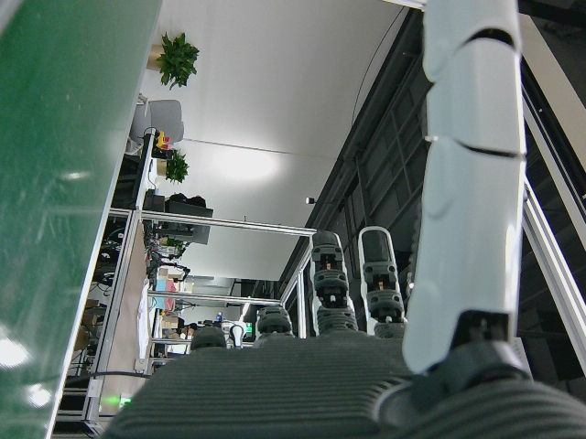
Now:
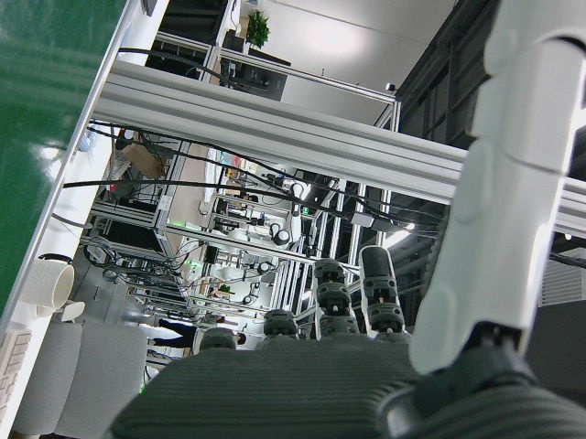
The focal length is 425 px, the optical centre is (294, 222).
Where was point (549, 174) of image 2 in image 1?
moved
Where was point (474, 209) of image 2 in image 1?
moved
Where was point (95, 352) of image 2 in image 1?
out of view
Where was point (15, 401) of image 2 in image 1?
out of view
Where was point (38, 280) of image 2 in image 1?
out of view
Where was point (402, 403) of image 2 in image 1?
on the gripper
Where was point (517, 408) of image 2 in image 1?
on the gripper
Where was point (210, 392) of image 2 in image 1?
on the gripper
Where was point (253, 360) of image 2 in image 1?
on the gripper
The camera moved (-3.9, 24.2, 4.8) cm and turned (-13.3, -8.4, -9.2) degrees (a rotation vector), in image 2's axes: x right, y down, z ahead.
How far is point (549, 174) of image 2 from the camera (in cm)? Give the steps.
Match in image 1: it moved, so can't triangulate
Estimated depth ≈ 9.3 cm
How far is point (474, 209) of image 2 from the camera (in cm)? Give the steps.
Match in image 1: it moved, so can't triangulate
Estimated depth ≈ 9.7 cm
